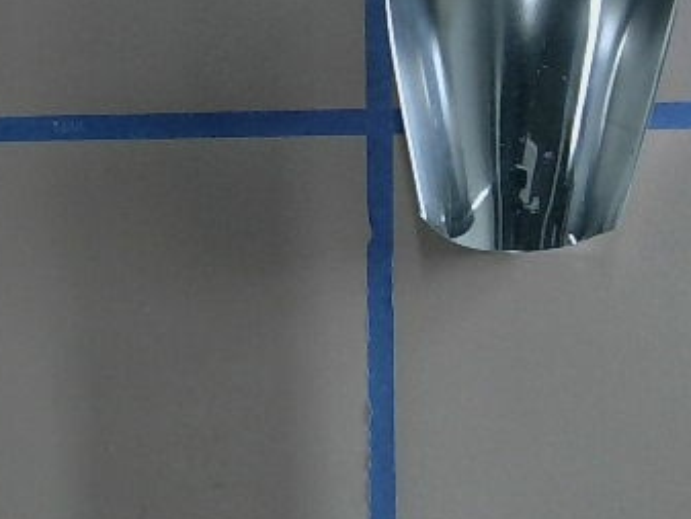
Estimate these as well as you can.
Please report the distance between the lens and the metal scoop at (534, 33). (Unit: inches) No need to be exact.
13 inches
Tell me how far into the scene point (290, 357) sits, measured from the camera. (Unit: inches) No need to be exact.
14 inches
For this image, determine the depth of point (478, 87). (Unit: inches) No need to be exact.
13 inches
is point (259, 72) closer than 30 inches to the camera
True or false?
true
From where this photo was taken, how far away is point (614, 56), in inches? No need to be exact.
13 inches
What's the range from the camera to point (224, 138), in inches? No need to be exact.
14 inches
